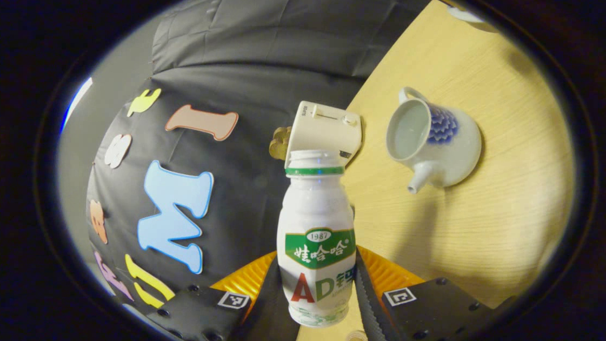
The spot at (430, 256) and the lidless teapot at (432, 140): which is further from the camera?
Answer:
The spot at (430, 256) is farther.
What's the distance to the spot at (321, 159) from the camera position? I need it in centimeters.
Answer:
10.1 centimeters, roughly.
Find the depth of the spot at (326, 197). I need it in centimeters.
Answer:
About 9.9 centimeters from the camera.
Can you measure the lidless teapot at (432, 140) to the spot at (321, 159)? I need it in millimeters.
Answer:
Around 84 millimeters, point to point.
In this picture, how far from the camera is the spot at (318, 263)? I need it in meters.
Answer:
About 0.089 meters.
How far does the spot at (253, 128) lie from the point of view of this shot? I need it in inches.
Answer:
Estimated at 24.4 inches.
